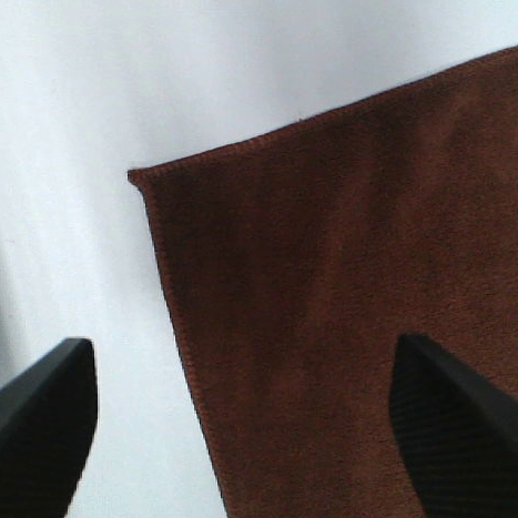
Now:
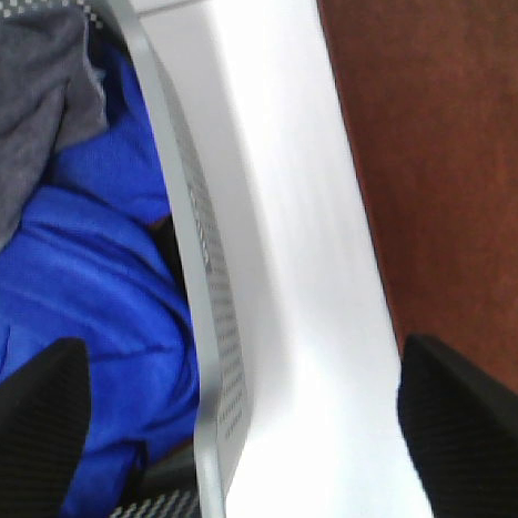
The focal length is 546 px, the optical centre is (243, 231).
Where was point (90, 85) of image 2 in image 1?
out of view
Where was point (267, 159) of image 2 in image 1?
[3, 163]
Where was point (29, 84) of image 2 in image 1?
out of view
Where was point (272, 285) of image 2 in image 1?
hidden
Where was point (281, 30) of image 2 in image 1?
out of view
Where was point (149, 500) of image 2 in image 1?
out of view
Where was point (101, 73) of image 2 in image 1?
out of view
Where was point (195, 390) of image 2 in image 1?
out of view
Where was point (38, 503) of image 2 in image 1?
on the gripper
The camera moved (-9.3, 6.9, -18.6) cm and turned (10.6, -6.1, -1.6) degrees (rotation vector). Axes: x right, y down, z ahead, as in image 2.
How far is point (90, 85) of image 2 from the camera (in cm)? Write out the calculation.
In image 1: out of view, so can't triangulate
Estimated depth ≈ 35.3 cm
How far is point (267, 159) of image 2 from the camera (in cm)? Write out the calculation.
In image 1: (3, 163)
Lens distortion: small
With the camera's turn undone = (3, 163) rotated by (-10.6, 6.1, 1.6) degrees = (71, 260)
Parallax in x = 71 - 267 = -196 px
Pixels from centre = 71 - 243 = -172 px
Depth = (focal length × move right - pixels from centre × move ahead) / parallax = (546 × (-9.3) - (-172) × (-18.6)) / (-196) = (-5077.8 - 3199.2) / (-196) = -8277 / (-196) = 42.2 cm
